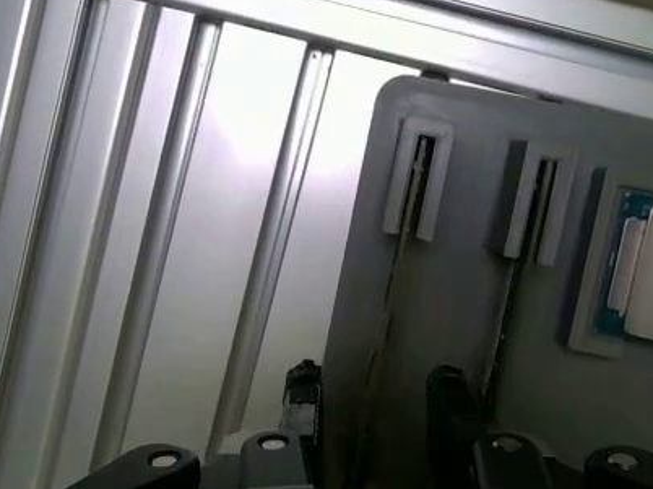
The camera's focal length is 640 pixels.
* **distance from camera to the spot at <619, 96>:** 21 cm
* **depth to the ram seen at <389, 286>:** 19 cm
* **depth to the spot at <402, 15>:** 21 cm
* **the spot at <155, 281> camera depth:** 23 cm
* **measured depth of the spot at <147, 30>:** 21 cm
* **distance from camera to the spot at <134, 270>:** 22 cm
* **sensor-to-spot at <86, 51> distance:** 22 cm
